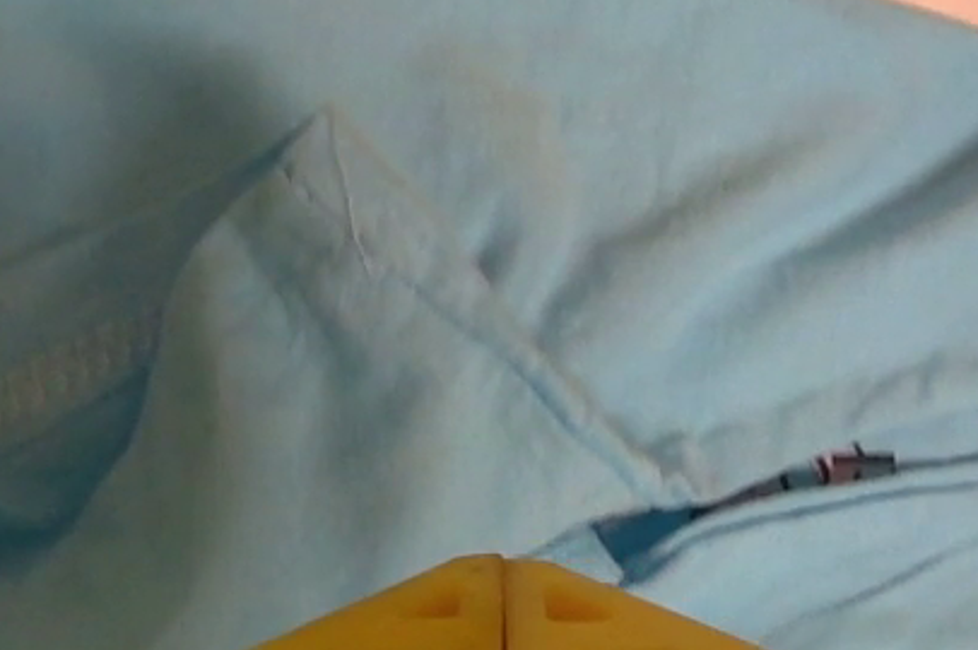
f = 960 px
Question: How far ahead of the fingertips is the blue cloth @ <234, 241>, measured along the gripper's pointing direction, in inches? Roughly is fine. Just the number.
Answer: 3

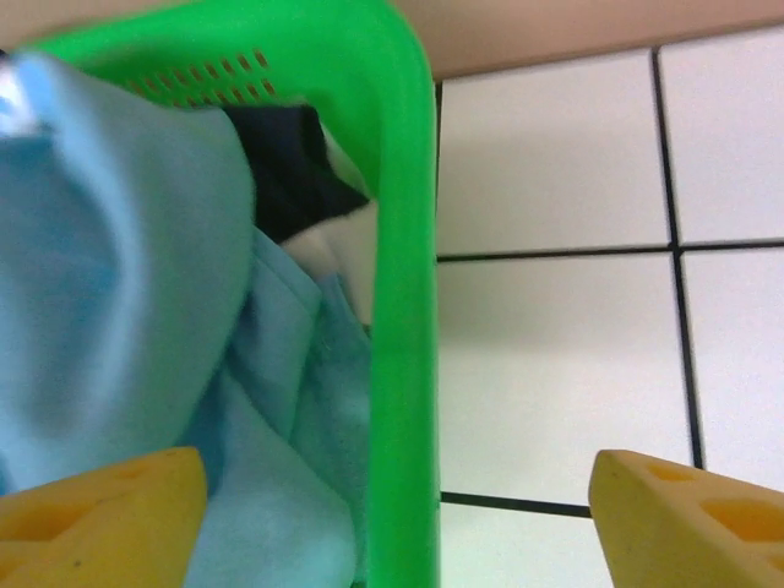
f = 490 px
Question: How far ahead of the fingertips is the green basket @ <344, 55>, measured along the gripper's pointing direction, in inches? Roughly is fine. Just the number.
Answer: 4

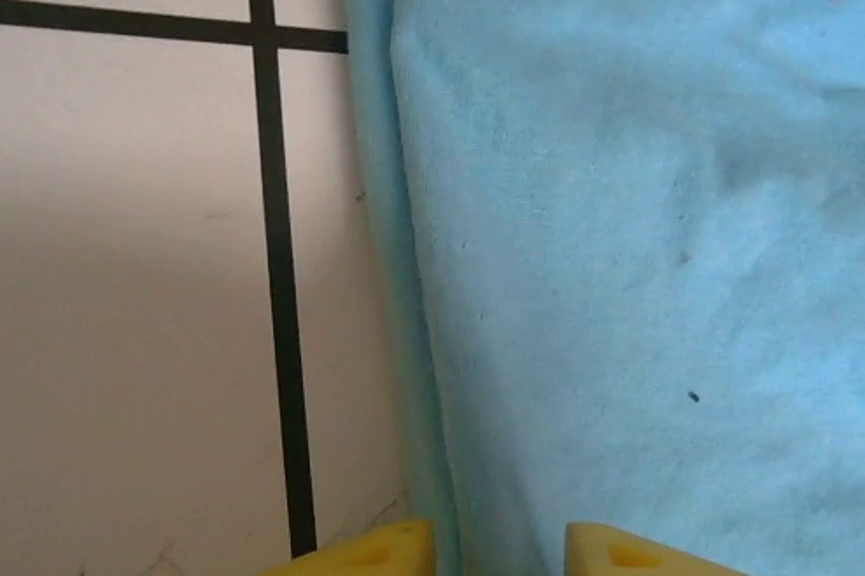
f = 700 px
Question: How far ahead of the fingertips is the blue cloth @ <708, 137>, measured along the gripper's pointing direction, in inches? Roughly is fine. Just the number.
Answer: 3

